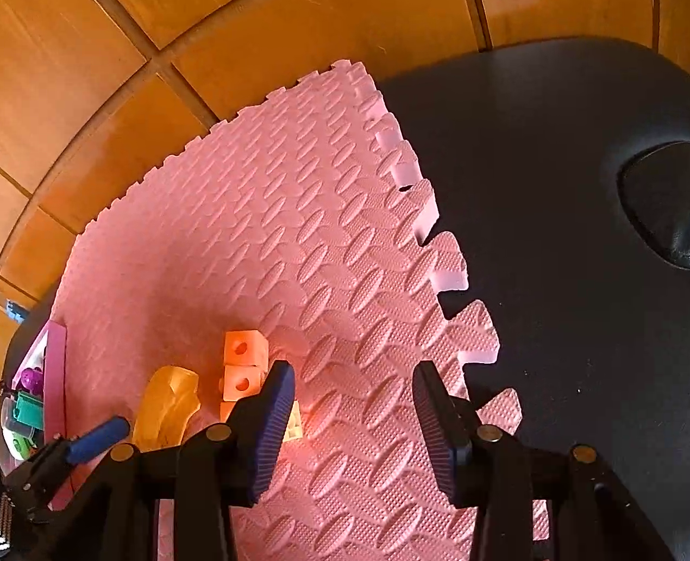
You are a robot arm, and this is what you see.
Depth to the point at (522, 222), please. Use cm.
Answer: 18.6 cm.
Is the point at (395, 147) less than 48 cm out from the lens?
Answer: Yes.
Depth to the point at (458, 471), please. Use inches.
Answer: 2.6 in.
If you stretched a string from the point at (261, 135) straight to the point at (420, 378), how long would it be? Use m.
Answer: 0.314 m.
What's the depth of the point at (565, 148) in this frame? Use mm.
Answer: 205 mm.
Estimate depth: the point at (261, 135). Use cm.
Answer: 32.9 cm.
